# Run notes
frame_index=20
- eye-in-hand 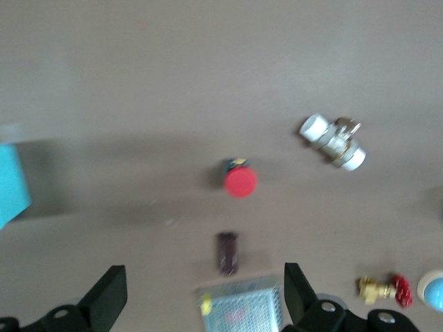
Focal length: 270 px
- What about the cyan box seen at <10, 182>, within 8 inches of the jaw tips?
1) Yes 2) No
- 2
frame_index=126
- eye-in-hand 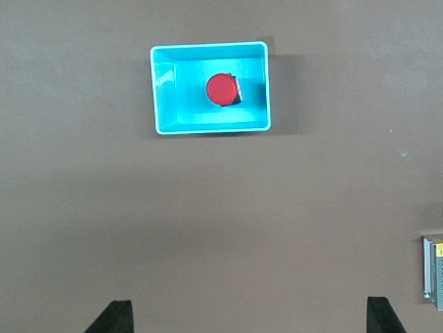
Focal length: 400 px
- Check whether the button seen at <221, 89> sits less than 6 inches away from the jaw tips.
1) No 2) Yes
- 1
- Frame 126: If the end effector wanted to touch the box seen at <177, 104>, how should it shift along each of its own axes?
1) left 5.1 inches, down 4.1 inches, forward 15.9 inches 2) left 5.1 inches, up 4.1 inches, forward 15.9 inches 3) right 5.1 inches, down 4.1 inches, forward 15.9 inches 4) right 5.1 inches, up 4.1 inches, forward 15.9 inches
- 2
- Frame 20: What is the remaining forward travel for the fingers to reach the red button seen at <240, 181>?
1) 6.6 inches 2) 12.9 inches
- 1
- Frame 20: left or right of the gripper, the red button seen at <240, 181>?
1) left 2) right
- 2
